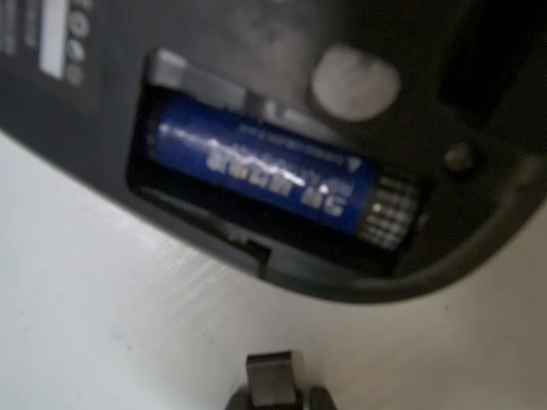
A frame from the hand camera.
Roughly how far is the tiny black wireless mouse receiver at (271, 384) from the spot at pixel (307, 387) in the actual scene, in meters? Answer: 0.011 m.
From the camera, how far is the spot at pixel (535, 284), in meters? Answer: 0.088 m.
What's the difference between how far the spot at pixel (222, 398) is and how far the spot at pixel (201, 131) is from the camera, in meters? Answer: 0.039 m.
does the tiny black wireless mouse receiver at (271, 384) sit further than 0.044 m away from the lens Answer: Yes.
Guess how far the spot at pixel (307, 387) is from the lens. Measure in meters. Answer: 0.095 m.
Camera-to-spot at pixel (135, 376) range, in meters? Answer: 0.094 m.
How far does the spot at pixel (40, 180) lie from the point of view of this shot, in meters? Answer: 0.076 m.
